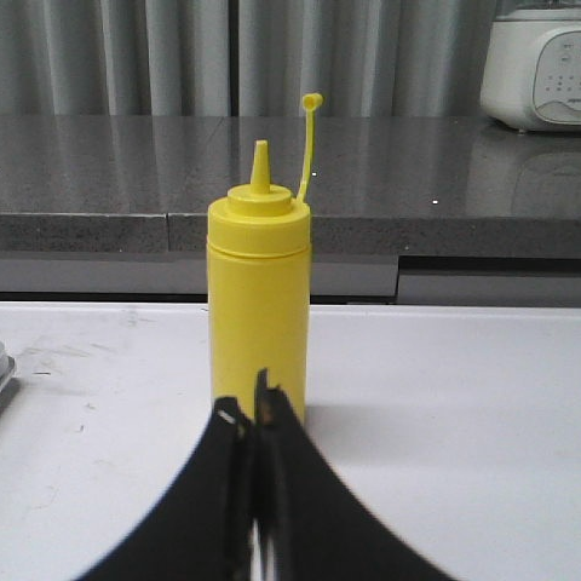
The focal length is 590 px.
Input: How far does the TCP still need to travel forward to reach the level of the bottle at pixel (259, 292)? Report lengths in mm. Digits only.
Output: 211
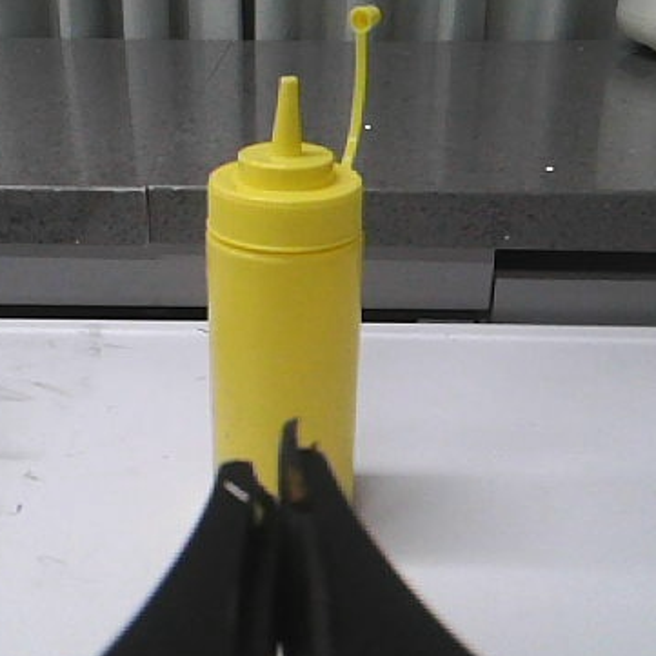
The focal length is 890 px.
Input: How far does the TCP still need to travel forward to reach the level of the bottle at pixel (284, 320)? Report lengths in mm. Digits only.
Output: 211
